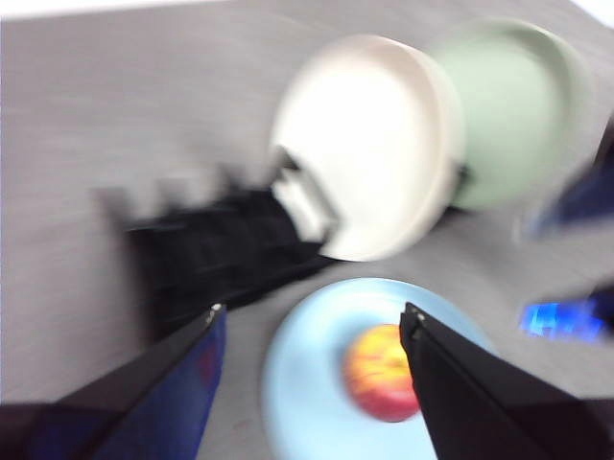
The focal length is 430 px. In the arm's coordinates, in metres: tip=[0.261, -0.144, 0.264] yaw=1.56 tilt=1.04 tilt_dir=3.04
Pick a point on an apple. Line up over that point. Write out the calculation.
Apple: at (384, 384)
Going straight down, the gripper lands: below the image
Offset right in the image ≈ 0.008 m
Offset up in the image ≈ -0.032 m, after correcting for the viewing angle (in raw pixels, the point is above the landing spot)
Image right, in the arm's axes = (cos(yaw), sin(yaw)) = (cos(1.56), sin(1.56)) = (0.011, 1.000)
Image up, in the arm's axes = (-sin(yaw), cos(yaw)) = (-1.000, 0.011)
Move = offset right · image right + offset up · image up = 0.008 · (0.011, 1.000) + (-0.032) · (-1.000, 0.011) = (0.032, 0.008) m
New position = tip + move = (0.261, -0.144) + (0.032, 0.008) = (0.293, -0.136) m
Length of the move = √(0.032² + 0.008²) = 0.033 m
Lined up to begin with (within 0.02 m)? 0.033 ≥ 0.02, so no
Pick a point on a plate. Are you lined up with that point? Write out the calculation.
Plate: at (307, 384)
Going straight down, the gripper lands: below the image
Offset right in the image ≈ 0.029 m
Offset up in the image ≈ 0.067 m
Image right, in the arm's axes = (cos(yaw), sin(yaw)) = (cos(1.56), sin(1.56)) = (0.011, 1.000)
Image up, in the arm's axes = (-sin(yaw), cos(yaw)) = (-1.000, 0.011)
Move = offset right · image right + offset up · image up = 0.029 · (0.011, 1.000) + 0.067 · (-1.000, 0.011) = (-0.067, 0.030) m
New position = tip + move = (0.261, -0.144) + (-0.067, 0.030) = (0.194, -0.114) m
Length of the move = √((-0.067)² + 0.030²) = 0.073 m
Lined up (within 0.02 m)? 0.073 ≥ 0.02, so no
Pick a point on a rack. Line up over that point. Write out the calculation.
Rack: at (222, 260)
Going straight down, the gripper lands: below the image
Offset right in the image ≈ -0.055 m
Offset up in the image ≈ 0.174 m
Image right, in the arm's axes = (cos(yaw), sin(yaw)) = (cos(1.56), sin(1.56)) = (0.011, 1.000)
Image up, in the arm's axes = (-sin(yaw), cos(yaw)) = (-1.000, 0.011)
Move = offset right · image right + offset up · image up = -0.055 · (0.011, 1.000) + 0.174 · (-1.000, 0.011) = (-0.175, -0.053) m
New position = tip + move = (0.261, -0.144) + (-0.175, -0.053) = (0.086, -0.197) m
Length of the move = √((-0.175)² + (-0.053)²) = 0.183 m
Lined up to begin with (within 0.02 m)? 0.183 ≥ 0.02, so no
